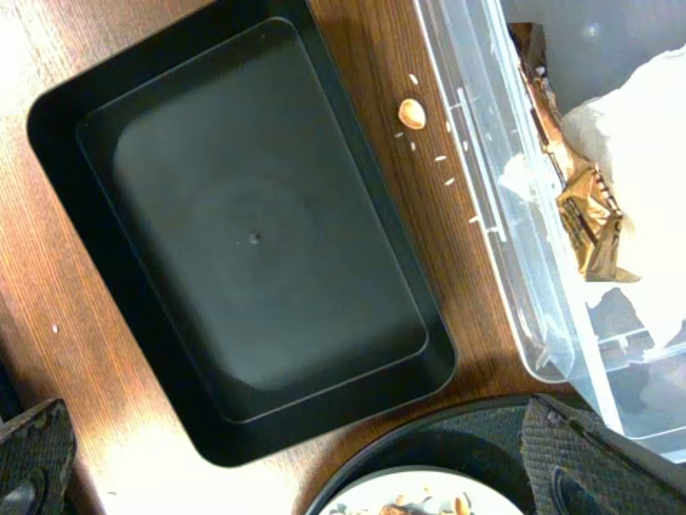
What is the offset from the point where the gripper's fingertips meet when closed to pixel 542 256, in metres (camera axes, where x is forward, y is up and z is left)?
(0.173, 0.034, -0.120)

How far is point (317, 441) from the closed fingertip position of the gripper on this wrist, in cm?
28.0

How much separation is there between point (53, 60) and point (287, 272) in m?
0.214

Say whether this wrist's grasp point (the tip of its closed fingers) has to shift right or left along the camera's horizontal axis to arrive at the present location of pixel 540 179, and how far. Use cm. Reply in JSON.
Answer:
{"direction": "right", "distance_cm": 9.8}

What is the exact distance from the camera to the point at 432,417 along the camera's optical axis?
334mm

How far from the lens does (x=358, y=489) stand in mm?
338

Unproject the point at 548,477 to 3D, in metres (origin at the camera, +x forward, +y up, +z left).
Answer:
(0.090, -0.041, -0.038)

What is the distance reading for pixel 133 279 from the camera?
313 mm

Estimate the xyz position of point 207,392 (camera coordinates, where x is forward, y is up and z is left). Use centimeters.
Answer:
(34.2, -10.2, 10.2)

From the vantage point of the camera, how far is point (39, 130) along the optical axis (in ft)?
0.887

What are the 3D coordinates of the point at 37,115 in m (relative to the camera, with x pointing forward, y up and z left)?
(0.265, 0.087, 0.186)

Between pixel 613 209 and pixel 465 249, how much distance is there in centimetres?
9.0

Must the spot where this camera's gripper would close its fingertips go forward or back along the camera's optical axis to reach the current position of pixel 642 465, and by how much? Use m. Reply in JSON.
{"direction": "back", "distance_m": 0.026}

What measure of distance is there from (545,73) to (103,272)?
300mm

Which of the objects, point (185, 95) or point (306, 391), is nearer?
point (185, 95)

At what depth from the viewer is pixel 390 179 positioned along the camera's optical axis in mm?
319

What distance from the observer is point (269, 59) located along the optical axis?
0.299m

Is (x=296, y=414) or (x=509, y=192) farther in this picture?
(x=296, y=414)

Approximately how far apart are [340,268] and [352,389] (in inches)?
3.51

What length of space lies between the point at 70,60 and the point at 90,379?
0.759ft

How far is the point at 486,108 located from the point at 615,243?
0.106m

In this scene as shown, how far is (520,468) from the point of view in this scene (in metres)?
0.360

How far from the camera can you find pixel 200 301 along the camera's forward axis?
0.329 meters

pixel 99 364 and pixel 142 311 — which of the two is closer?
pixel 142 311

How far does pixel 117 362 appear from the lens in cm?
33.7
